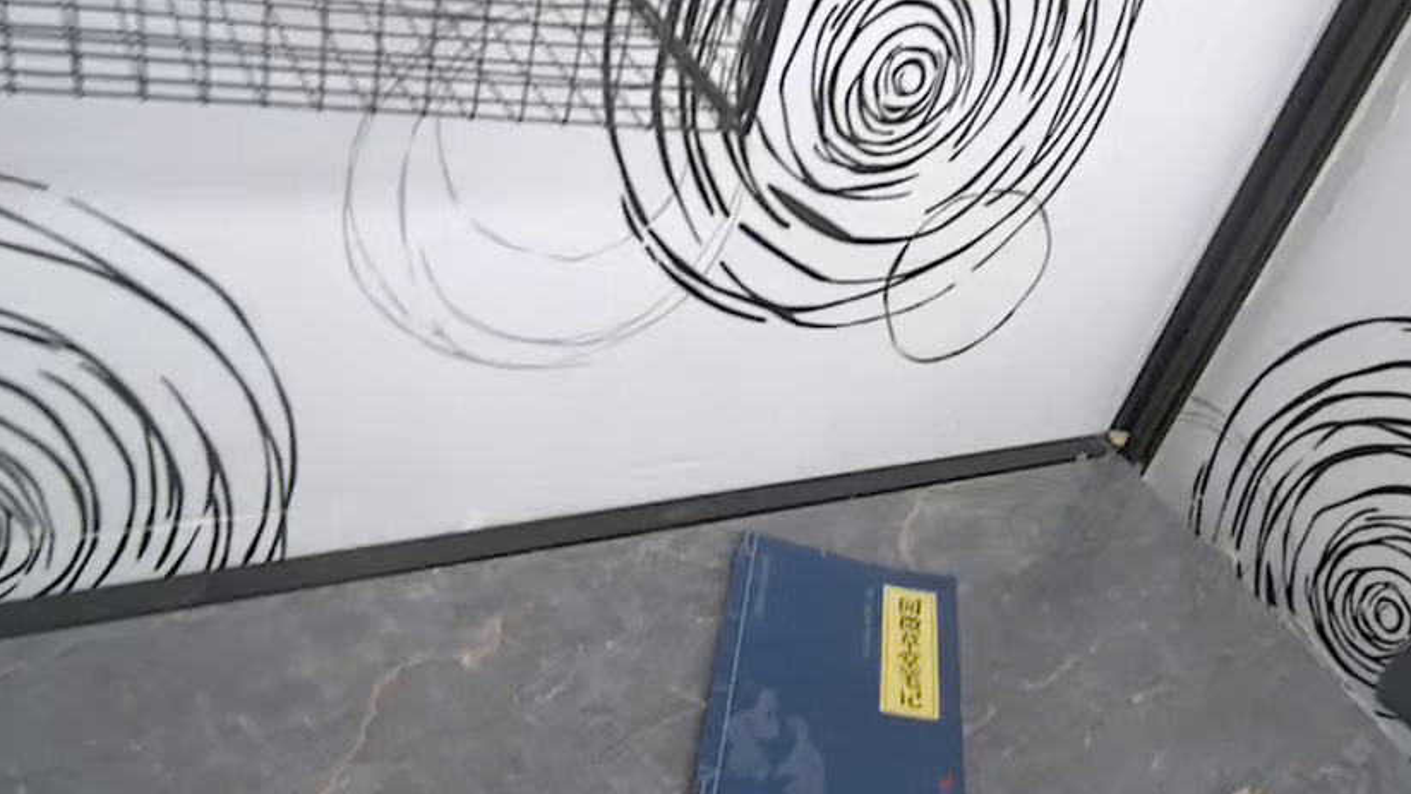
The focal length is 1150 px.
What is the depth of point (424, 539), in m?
0.64
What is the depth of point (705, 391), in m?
0.68
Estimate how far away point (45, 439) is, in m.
0.52
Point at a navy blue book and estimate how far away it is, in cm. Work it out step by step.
Position in the image: (825, 753)
Edges: (711, 685), (961, 730)
Size in the image = √((961 - 711)² + (730 - 685)²) = 254 px
Actual size ≈ 12.8 cm
Depth = focal length × actual size / size in the image = 1150 × 12.8 / 254 = 58.0 cm
